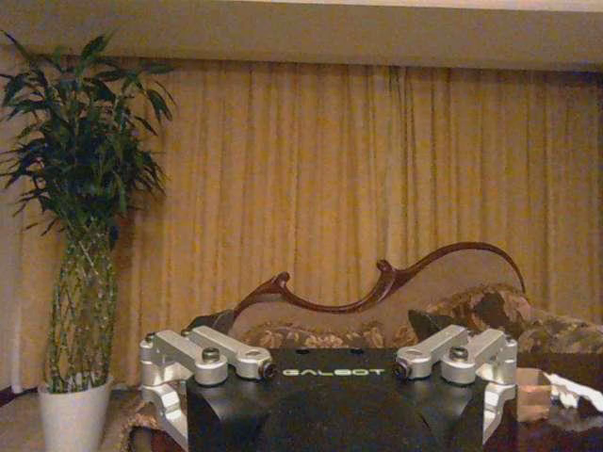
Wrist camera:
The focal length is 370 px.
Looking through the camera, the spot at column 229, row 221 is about 2.59 metres away.
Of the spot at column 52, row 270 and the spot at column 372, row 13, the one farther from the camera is the spot at column 52, row 270.
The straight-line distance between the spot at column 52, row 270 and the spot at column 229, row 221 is 1.22 metres.
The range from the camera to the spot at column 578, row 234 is 2.68 metres.
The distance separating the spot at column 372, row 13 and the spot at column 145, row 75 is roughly 1.57 metres.
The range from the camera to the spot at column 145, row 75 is 2.54 metres.
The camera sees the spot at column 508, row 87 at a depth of 2.72 metres.
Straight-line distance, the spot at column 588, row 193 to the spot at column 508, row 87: 0.97 metres.
